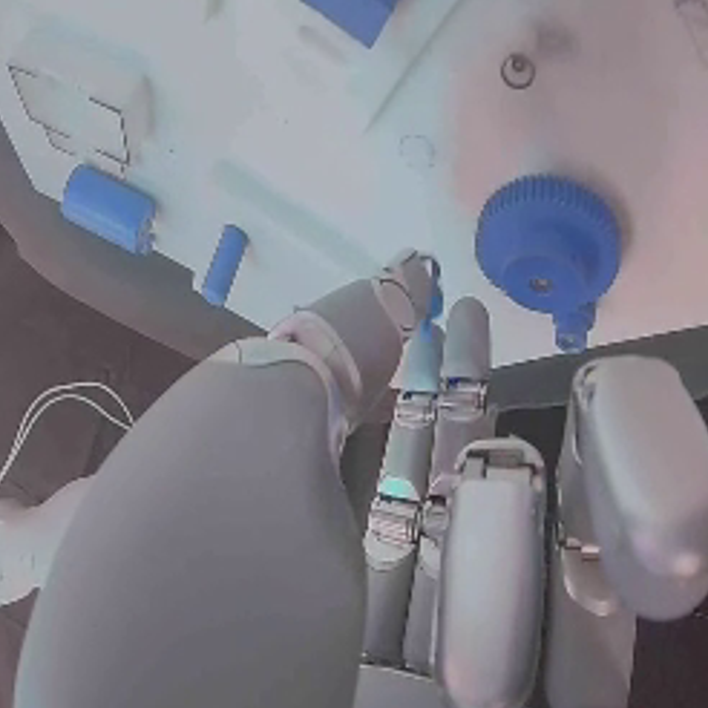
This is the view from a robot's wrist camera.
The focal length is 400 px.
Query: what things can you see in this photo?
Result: a grey robot hand, a blue toothed wheel, some blue cylinders, a small ring, a clear boxy object, a white table and a white cable.
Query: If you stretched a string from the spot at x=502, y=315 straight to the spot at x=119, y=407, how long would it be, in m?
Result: 1.142 m
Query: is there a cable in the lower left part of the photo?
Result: yes, a white one
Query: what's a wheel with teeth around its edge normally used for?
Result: it's normally used to mesh with other toothed parts and pass on turning motion.
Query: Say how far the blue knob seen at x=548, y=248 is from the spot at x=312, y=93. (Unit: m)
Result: 0.101 m
